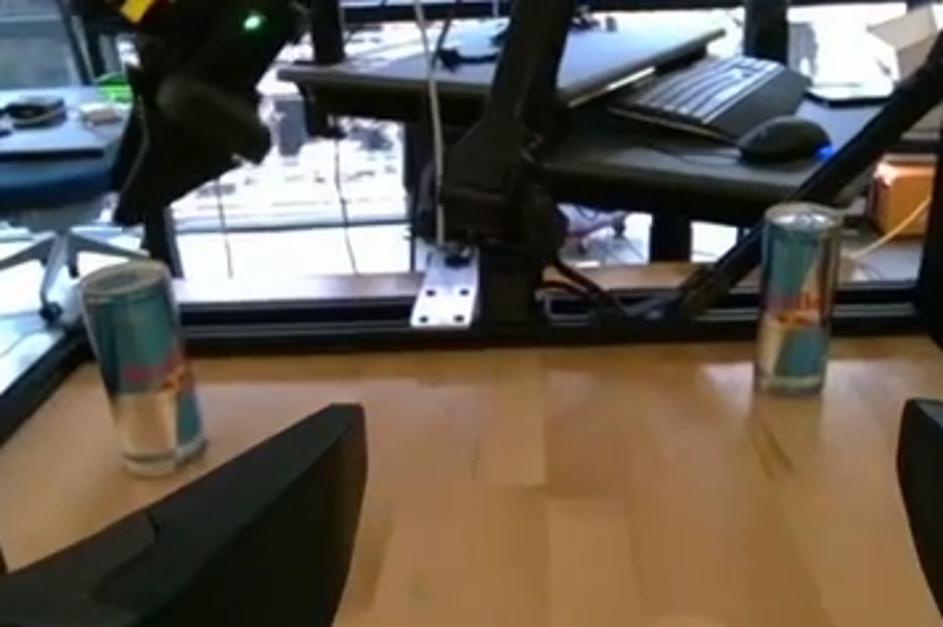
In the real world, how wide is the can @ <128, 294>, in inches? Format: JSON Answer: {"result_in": 2.0}
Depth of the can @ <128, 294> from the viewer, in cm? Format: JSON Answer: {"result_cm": 51.4}
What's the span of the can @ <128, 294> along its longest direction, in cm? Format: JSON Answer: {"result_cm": 13.8}
